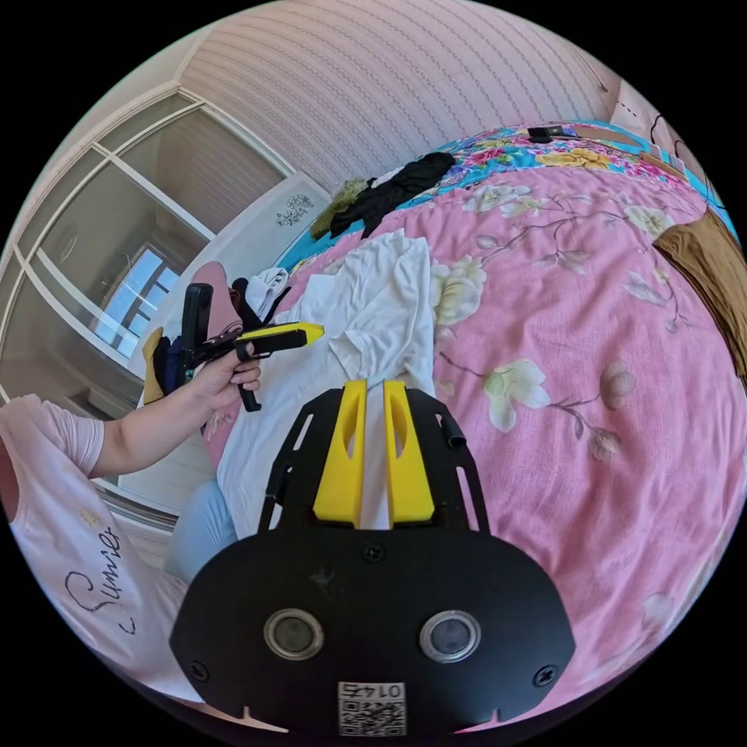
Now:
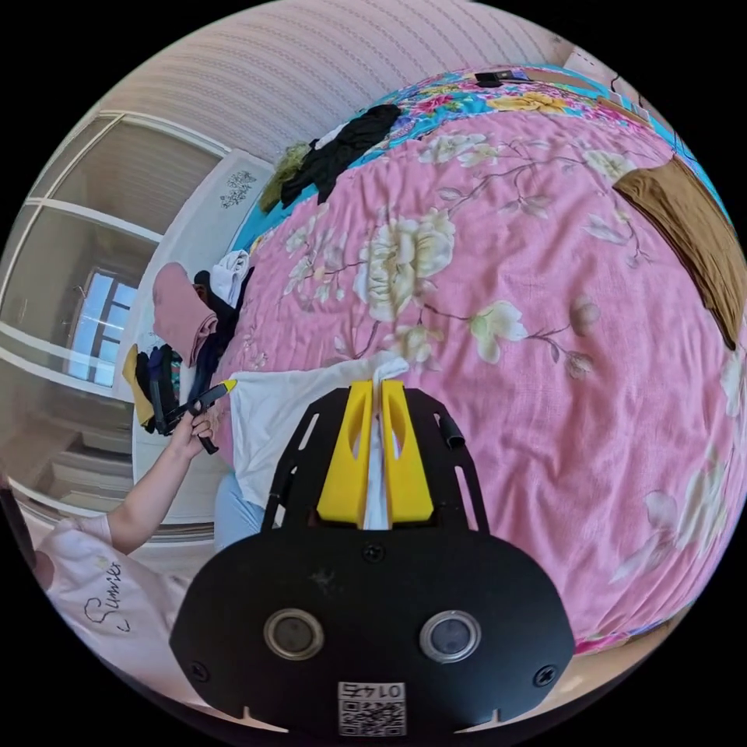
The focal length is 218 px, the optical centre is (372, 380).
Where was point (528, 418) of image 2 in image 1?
[535, 502]
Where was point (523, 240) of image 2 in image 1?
[556, 294]
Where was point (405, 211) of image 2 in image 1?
[440, 255]
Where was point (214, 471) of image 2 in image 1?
[206, 472]
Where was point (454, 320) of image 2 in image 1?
[469, 375]
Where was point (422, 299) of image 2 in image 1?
[439, 348]
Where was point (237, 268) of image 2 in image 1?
[274, 284]
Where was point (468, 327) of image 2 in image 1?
[482, 385]
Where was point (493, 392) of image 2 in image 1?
[499, 467]
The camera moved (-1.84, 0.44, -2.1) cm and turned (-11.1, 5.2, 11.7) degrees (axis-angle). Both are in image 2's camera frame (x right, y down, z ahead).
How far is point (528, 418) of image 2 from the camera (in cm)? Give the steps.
Same point in image 1: (535, 502)
Lens distortion: too large to triangulate
Estimated depth ≈ 14.4 cm
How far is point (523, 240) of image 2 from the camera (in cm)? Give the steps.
Same point in image 1: (556, 294)
Lens distortion: too large to triangulate
Estimated depth ≈ 16.4 cm
